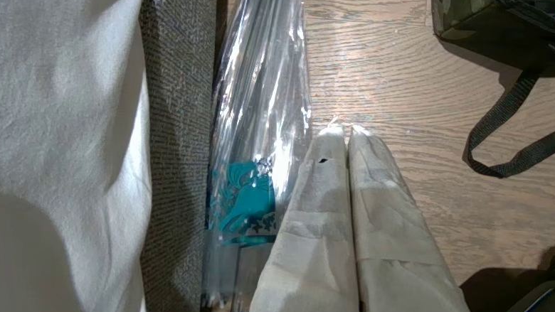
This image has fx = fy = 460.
How far off is the surface at <252, 124> from whoever took this picture?
[a] 14.2in
[b] 22.0in
[c] 5.9in
[d] 9.1in
Answer: b
Camera-to-surface at <104, 240> range?
[a] 2.0in
[b] 4.4in
[c] 9.5in
[d] 0.9in
Answer: c
Say the depth of the surface at <488, 249>.
[a] 13.5in
[b] 7.8in
[c] 23.5in
Answer: c
How far from the camera would you say the wooden floor at <386, 79> is?
[a] 12.6in
[b] 3.5in
[c] 23.9in
[d] 6.6in
Answer: c
